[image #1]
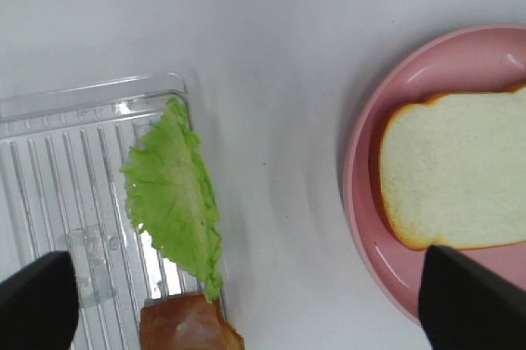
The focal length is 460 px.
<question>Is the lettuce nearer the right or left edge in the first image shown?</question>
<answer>left</answer>
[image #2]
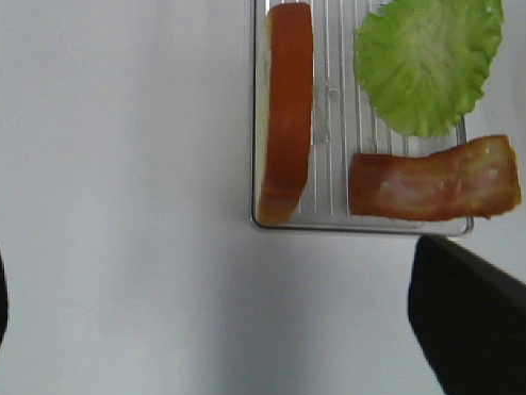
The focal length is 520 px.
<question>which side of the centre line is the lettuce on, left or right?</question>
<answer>right</answer>
